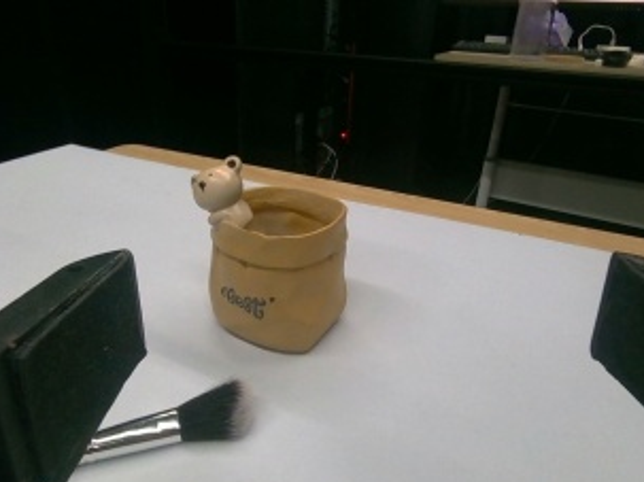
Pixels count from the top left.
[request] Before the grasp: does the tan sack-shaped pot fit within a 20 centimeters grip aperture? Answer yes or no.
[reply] yes
